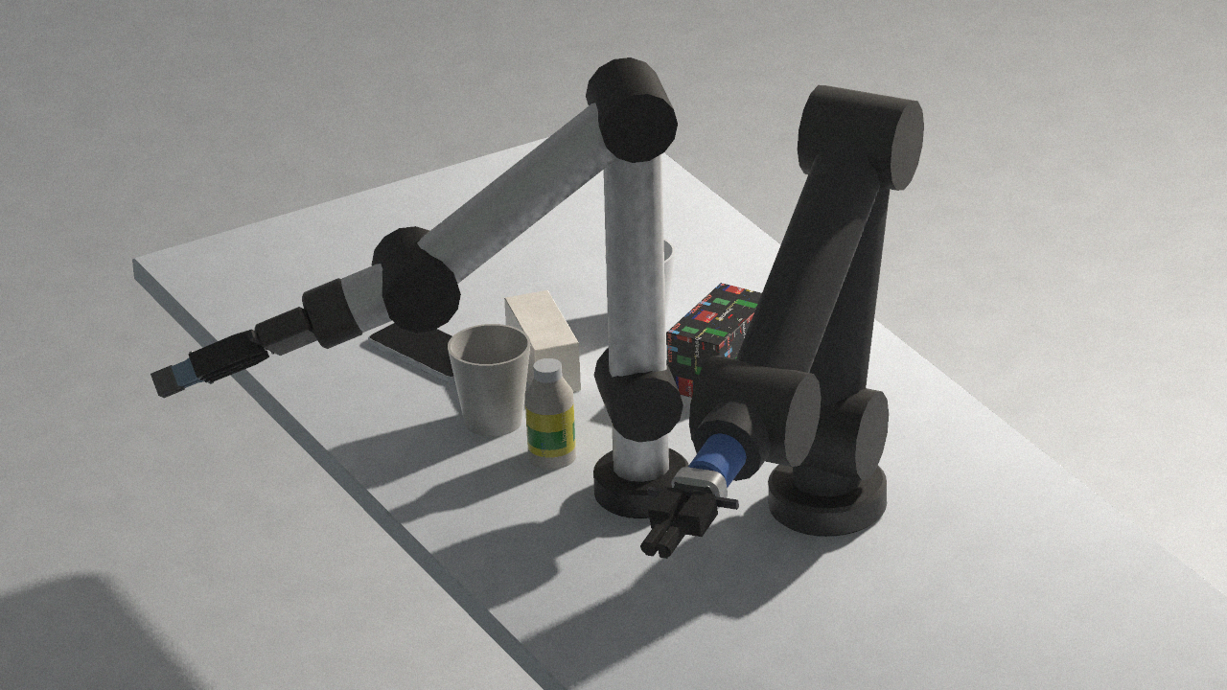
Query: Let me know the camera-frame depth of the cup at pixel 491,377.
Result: It's about 504 cm away.
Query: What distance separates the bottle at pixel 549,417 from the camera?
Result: Estimated at 500 cm.
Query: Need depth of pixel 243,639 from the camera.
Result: Pixel 243,639 sits about 597 cm away.
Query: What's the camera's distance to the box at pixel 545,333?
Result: 516 cm from the camera.
